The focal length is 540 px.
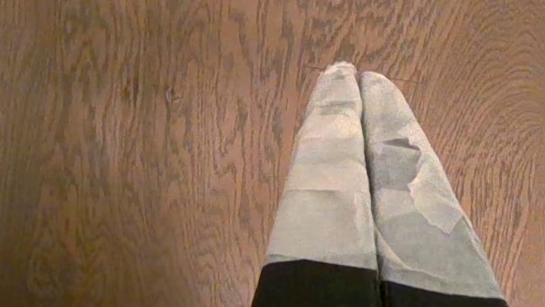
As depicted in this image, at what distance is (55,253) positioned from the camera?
0.590 metres

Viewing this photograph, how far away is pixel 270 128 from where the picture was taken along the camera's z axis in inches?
22.09

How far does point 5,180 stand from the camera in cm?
58.1

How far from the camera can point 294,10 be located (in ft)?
1.780

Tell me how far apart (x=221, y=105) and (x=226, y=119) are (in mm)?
16

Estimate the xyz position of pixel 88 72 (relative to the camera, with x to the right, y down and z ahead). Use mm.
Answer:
(-190, -85, 562)

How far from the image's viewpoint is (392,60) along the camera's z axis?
544 mm

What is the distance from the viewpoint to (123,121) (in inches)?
22.33

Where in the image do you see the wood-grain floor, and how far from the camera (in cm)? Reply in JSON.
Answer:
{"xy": [21, 62], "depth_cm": 56.3}

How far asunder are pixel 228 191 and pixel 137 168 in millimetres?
98

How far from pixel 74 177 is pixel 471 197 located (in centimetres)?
42.1

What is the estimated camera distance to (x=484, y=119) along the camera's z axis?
548 mm

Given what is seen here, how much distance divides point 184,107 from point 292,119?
11.4cm

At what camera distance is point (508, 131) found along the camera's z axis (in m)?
0.549

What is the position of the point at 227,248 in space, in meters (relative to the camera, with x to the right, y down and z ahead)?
(-0.047, 0.100, 0.582)
